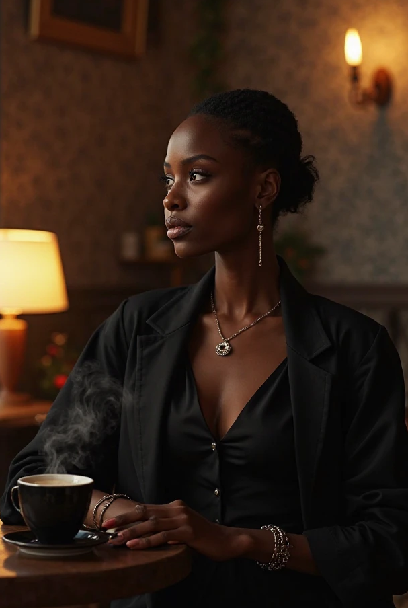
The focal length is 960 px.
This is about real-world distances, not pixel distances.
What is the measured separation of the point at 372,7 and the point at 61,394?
3935 mm

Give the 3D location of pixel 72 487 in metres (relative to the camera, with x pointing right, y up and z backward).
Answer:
(-0.18, -0.26, -1.34)

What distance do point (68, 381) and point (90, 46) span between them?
143 inches

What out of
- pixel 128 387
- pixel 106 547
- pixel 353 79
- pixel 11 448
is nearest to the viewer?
pixel 106 547

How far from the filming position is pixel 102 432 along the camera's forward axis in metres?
1.85

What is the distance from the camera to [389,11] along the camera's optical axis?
508 centimetres

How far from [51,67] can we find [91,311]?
1281mm

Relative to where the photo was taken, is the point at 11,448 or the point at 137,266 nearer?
the point at 11,448

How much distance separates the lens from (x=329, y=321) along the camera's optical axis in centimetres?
184

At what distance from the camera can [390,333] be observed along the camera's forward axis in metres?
5.13

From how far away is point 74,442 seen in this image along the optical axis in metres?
1.79

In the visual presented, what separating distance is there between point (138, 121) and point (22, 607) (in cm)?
453

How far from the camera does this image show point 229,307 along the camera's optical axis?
1.93m

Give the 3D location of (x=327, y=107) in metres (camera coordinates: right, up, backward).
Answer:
(0.68, 1.08, -5.31)

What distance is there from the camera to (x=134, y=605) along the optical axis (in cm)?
175

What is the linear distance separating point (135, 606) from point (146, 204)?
4.00m

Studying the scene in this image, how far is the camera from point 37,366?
474cm

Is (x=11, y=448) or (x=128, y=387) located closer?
(x=128, y=387)

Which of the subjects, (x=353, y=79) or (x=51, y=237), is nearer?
(x=51, y=237)

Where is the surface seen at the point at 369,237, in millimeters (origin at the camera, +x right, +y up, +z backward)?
(896, 358, -5221)

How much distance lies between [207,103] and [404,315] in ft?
11.2

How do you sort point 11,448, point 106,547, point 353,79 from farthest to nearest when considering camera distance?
point 353,79
point 11,448
point 106,547

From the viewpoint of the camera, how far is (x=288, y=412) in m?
1.74
